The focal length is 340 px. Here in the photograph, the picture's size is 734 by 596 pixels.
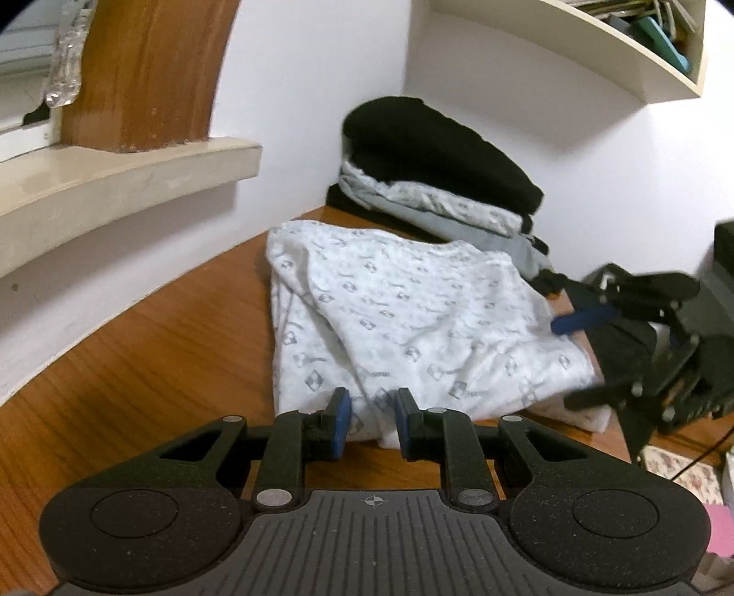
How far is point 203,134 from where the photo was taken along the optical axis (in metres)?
0.193

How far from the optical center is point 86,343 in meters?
0.164

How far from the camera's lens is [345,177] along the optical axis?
1.581ft

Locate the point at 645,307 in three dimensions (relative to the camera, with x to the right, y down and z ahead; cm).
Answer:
(20.1, -0.4, 19.7)

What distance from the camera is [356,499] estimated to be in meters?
0.059

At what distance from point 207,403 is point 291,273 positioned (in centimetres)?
11.3

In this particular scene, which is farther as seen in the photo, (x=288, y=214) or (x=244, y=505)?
(x=288, y=214)

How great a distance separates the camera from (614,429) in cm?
24.3

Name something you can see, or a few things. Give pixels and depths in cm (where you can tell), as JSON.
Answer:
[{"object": "wooden bench", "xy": [151, 367], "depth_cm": 17.3}, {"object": "window ledge", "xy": [114, 184]}, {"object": "shelf", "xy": [573, 51], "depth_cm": 44.7}]

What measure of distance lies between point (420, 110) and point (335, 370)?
51.6 centimetres

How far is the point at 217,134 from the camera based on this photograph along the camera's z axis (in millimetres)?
223

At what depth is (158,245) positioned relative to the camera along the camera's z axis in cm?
21.5

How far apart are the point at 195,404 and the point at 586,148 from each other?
823mm

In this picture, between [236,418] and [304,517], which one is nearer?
[304,517]

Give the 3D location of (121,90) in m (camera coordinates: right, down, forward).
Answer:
(-0.145, -0.127, 0.121)

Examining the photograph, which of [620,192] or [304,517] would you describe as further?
[620,192]

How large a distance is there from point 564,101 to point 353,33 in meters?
0.499

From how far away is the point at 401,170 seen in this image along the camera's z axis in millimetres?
481
